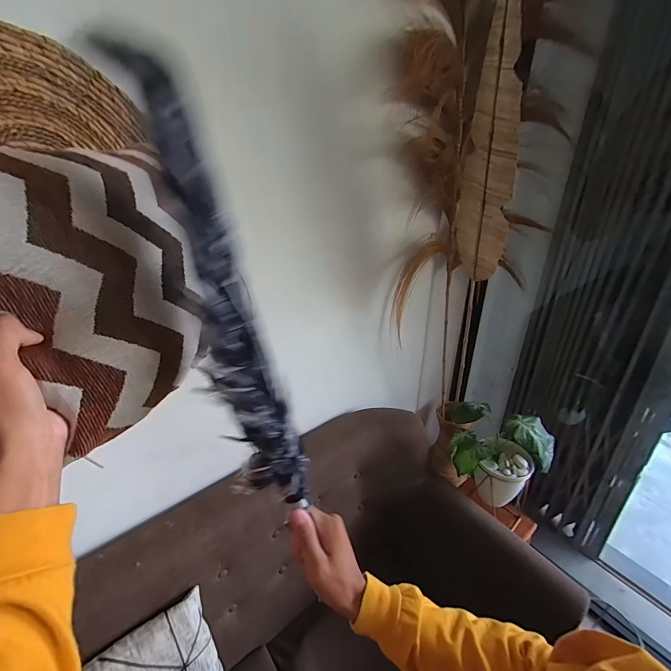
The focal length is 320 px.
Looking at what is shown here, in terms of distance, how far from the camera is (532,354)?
4.439 feet

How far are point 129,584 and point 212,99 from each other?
103.9 centimetres

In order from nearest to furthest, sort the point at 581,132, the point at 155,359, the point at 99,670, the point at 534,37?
the point at 155,359 < the point at 99,670 < the point at 534,37 < the point at 581,132

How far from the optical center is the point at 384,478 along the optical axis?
1.021m

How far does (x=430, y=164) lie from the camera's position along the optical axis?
0.843 meters

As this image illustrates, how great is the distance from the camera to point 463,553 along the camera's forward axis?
938 mm

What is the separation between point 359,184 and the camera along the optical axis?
862 mm

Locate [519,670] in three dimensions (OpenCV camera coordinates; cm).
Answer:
(18.4, 33.6, 31.8)

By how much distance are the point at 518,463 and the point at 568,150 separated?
1.016 m

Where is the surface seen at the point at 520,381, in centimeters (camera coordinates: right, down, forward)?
(80.7, 20.3, 138.6)

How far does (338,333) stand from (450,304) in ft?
1.448

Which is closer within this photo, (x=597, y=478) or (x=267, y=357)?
(x=267, y=357)

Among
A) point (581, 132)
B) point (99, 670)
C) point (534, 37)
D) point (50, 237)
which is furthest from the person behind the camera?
point (581, 132)

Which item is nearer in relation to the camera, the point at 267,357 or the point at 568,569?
the point at 267,357

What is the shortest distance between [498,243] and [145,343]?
763 mm

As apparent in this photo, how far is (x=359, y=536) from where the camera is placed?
3.365ft

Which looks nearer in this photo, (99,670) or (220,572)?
(99,670)

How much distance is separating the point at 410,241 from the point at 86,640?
3.787 ft

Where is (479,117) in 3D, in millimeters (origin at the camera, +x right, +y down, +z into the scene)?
(316, -480, 698)

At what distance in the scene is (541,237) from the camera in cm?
108.3

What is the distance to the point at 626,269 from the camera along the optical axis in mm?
1132

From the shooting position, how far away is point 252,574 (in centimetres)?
84.9

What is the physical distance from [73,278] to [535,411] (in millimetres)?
1602
